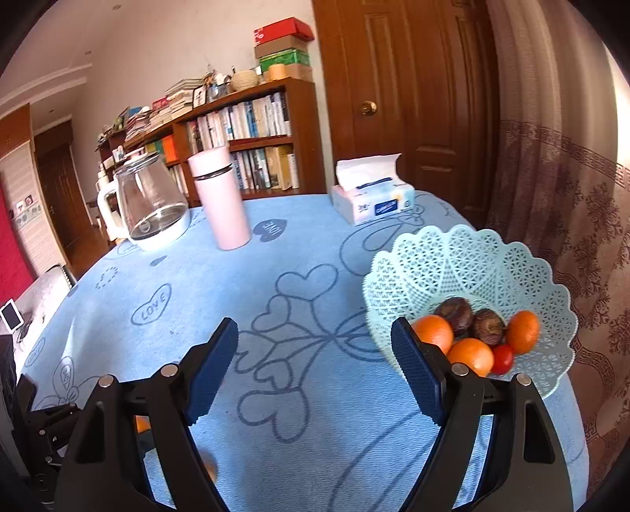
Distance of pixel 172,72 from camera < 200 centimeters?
Yes.

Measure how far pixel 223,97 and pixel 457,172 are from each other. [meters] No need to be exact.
~1.15 meters

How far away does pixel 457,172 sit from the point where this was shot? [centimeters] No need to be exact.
92 centimeters or so.

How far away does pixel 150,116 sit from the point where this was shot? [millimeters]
Its depth is about 1152 millimeters.

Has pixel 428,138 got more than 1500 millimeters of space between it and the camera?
No.

